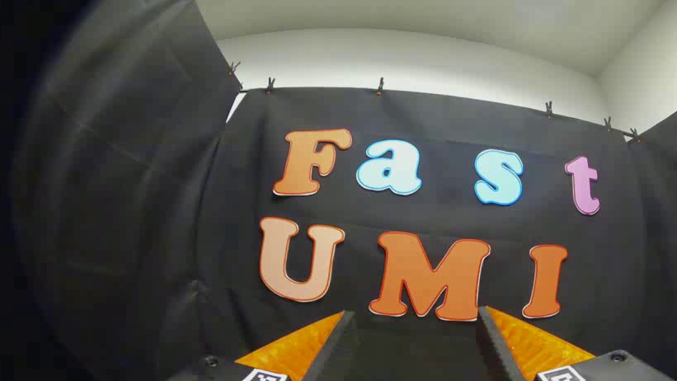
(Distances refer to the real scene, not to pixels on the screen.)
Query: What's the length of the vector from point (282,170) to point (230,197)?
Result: Approx. 9.3 inches
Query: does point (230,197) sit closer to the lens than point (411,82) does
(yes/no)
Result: Yes
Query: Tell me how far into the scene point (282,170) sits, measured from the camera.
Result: Approx. 38.6 inches
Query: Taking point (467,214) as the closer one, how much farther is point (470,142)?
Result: Approx. 5.0 inches
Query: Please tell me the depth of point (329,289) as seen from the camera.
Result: Approx. 29.3 inches
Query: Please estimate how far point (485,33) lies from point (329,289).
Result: Approx. 105.5 inches
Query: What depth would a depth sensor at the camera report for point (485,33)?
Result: Approx. 69.9 inches
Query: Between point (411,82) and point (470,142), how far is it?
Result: Approx. 51.2 inches
